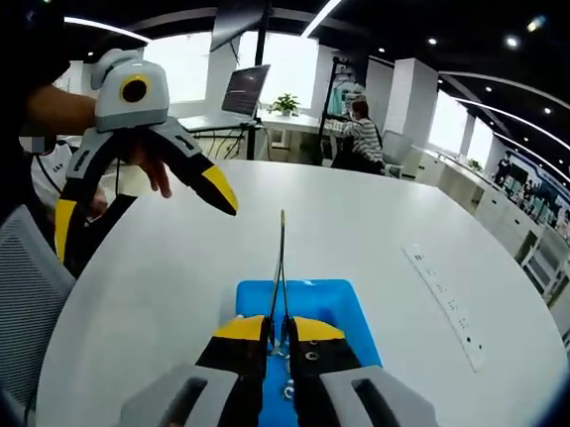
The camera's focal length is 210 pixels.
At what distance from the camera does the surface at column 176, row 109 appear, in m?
3.530m
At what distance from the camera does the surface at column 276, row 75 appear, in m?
3.422m
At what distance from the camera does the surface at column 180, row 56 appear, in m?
2.918m
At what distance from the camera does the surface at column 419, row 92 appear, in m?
2.917m
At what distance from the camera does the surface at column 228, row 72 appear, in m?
3.291m
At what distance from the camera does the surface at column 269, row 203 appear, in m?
0.458m
